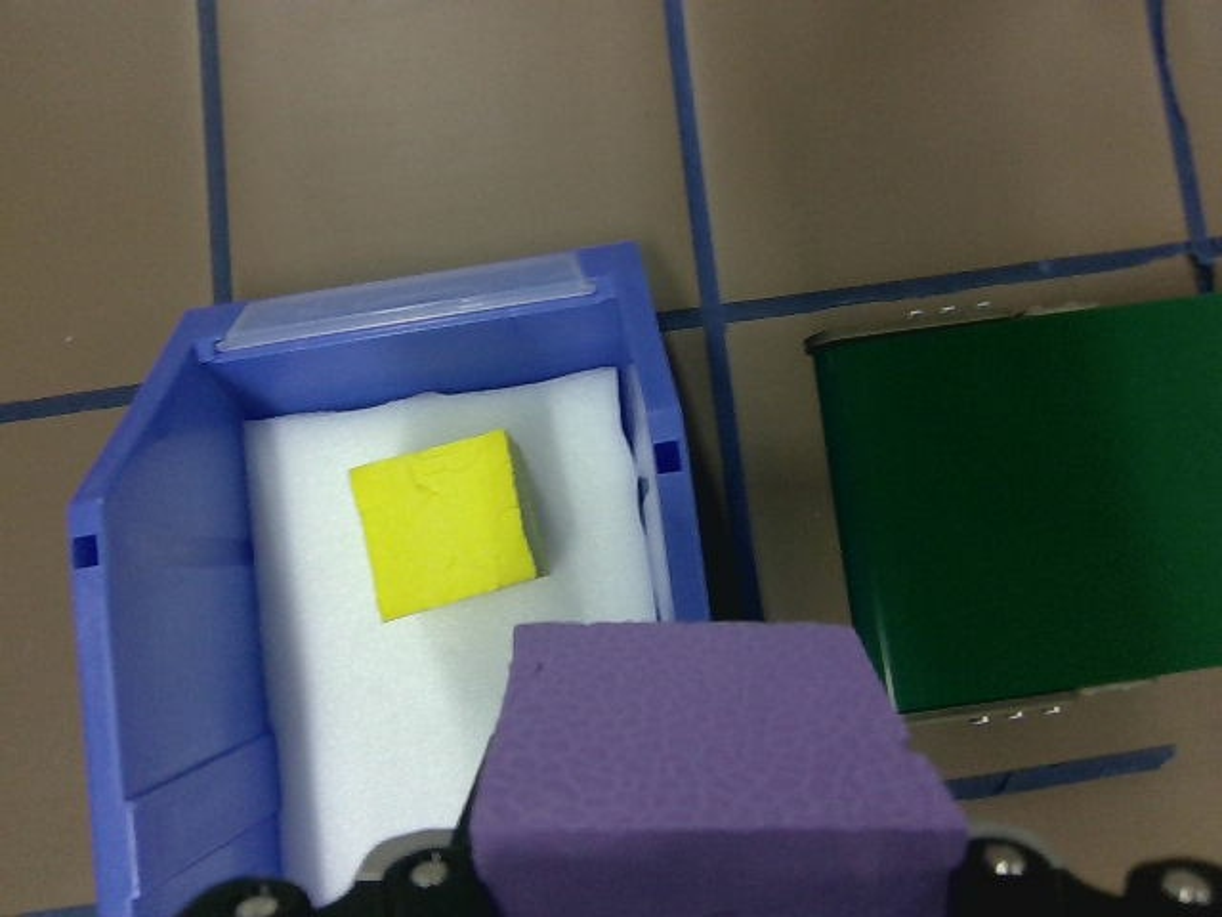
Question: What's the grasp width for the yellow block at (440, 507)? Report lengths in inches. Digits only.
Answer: 2.3

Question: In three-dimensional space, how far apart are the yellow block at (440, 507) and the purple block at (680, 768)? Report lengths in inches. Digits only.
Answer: 8.5

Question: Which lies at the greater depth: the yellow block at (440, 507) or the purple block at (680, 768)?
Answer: yellow block

